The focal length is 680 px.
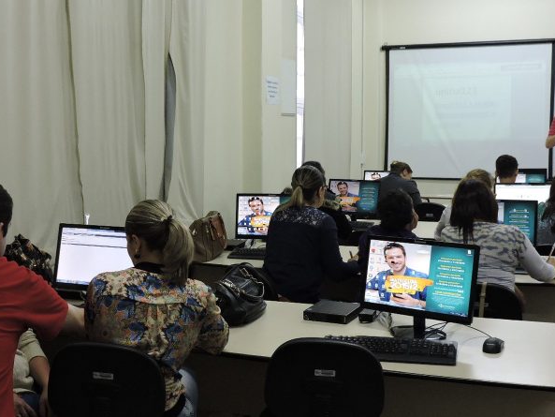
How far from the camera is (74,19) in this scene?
3582 millimetres

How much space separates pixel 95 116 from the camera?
12.5 feet

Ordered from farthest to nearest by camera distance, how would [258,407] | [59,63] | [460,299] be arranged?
[59,63] > [258,407] > [460,299]

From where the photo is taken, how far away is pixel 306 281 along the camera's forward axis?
3.66 m

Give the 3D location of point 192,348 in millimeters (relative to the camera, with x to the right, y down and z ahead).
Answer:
(-291, 476, 2318)

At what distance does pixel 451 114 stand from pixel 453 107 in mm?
100

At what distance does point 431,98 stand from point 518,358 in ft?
23.2

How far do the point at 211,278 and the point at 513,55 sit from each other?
6.00m

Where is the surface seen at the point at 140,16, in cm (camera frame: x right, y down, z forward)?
(-85, -120, 424)

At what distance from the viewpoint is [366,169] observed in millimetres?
9509

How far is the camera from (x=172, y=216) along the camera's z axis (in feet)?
7.39

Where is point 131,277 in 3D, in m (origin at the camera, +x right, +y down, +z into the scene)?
(-0.47, 0.22, 2.16)

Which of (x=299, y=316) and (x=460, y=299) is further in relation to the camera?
(x=299, y=316)

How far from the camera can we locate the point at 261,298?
2.96 metres

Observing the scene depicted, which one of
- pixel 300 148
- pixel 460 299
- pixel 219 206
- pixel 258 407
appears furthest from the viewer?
pixel 300 148

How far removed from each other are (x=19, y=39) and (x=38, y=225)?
2.96 ft

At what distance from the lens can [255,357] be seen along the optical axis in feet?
8.12

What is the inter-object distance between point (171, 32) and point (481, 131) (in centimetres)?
553

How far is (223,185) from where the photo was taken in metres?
5.51

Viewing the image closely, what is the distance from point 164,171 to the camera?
15.4 feet

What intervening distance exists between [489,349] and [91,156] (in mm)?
2341

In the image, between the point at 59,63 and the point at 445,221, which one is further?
the point at 445,221
